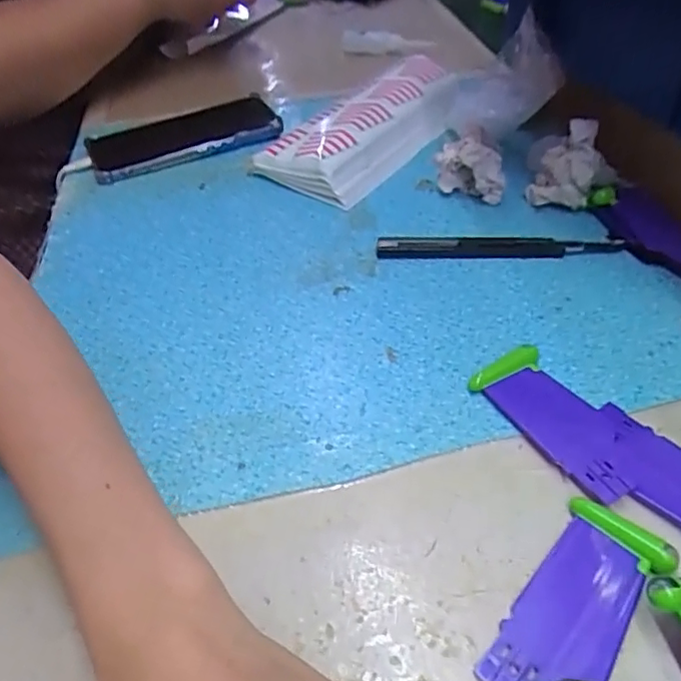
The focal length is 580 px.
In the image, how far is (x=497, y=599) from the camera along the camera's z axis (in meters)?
0.234

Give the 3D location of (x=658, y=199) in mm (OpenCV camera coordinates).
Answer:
(207, -92, 377)

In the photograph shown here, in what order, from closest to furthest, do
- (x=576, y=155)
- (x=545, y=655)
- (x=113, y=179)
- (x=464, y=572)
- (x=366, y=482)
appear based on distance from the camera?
(x=545, y=655)
(x=464, y=572)
(x=366, y=482)
(x=576, y=155)
(x=113, y=179)

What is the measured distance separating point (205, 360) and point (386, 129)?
0.873 feet

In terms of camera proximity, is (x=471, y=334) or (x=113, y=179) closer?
(x=471, y=334)

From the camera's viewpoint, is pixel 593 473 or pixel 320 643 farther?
pixel 593 473

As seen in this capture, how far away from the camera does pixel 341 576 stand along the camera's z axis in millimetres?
246

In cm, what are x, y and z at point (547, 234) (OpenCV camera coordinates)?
(14.3, -7.3, 39.8)

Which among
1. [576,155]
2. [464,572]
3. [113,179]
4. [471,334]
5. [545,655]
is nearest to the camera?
[545,655]

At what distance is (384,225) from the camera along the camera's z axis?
415 mm

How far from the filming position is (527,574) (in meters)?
0.240

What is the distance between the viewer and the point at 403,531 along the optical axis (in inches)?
10.11

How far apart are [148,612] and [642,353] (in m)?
0.276

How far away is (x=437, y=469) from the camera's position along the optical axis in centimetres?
28.0

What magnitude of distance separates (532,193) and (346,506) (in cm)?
27.8

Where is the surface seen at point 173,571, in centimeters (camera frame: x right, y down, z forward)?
(-6.2, 8.5, 21.4)

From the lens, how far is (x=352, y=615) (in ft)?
0.768

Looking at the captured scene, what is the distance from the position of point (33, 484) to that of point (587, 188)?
0.381 metres

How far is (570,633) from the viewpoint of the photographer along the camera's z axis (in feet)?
0.723

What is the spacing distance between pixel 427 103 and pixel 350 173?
0.131 meters

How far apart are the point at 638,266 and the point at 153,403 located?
311 millimetres

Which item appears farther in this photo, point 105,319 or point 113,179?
point 113,179

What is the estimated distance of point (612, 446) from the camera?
274 millimetres
